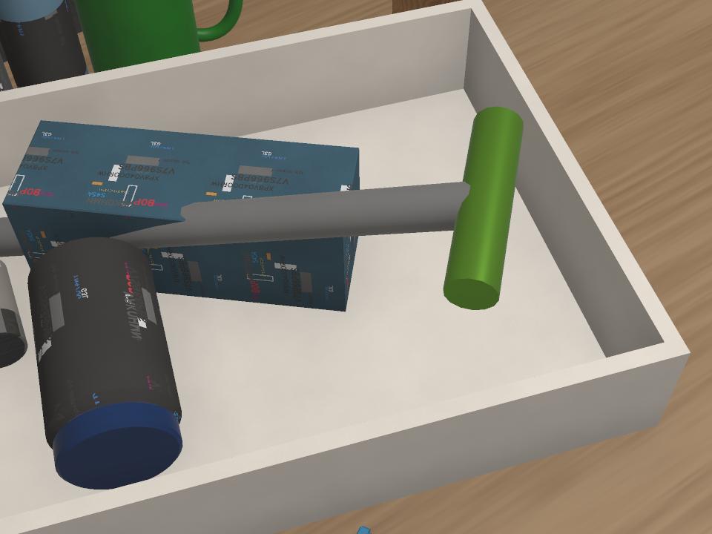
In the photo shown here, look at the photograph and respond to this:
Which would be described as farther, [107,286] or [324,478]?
[107,286]

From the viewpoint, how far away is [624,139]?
2.319 ft

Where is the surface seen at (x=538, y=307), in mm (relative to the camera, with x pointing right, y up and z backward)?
(111, -25, -616)

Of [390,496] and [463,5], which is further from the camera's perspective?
[463,5]

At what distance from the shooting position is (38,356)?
539 millimetres

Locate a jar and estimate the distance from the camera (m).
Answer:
(103, 364), 0.512 m

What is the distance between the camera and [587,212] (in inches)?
22.42

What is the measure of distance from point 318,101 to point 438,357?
0.215 meters

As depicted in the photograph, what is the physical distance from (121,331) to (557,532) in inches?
9.89

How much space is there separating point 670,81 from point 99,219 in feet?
1.400

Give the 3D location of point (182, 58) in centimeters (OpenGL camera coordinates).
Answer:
(-11.2, 13.4, -65.1)

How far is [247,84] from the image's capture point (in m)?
0.675

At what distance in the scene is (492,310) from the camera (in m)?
0.615

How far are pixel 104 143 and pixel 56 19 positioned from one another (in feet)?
0.432

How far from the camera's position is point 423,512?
1.766 feet

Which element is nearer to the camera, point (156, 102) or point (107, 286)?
point (107, 286)

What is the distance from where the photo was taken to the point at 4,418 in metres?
0.573

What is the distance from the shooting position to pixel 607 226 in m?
0.561

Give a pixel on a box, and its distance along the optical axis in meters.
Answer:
(170, 177), 0.585 meters
